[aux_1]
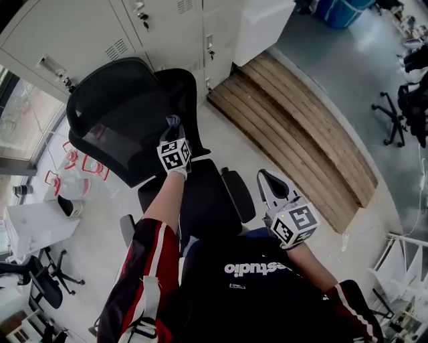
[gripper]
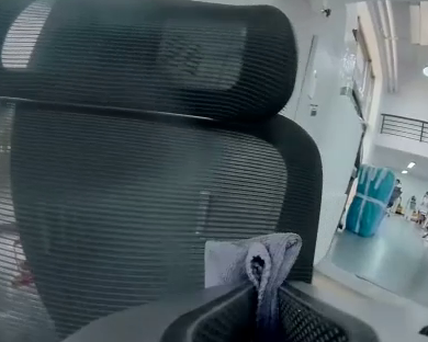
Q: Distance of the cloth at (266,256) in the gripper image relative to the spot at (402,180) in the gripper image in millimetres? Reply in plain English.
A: About 7329 mm.
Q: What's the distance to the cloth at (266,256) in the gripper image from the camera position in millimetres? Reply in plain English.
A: About 86 mm from the camera.
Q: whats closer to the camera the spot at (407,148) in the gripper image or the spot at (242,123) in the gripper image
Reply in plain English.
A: the spot at (242,123) in the gripper image
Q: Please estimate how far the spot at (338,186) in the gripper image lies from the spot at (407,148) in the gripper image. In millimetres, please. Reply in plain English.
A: 6351 mm
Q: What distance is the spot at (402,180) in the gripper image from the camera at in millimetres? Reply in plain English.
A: I'd say 3530 mm.
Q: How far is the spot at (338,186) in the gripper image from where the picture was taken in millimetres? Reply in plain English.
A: It's about 818 mm away.
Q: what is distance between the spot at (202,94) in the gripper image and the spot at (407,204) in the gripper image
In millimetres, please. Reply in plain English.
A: About 7322 mm.
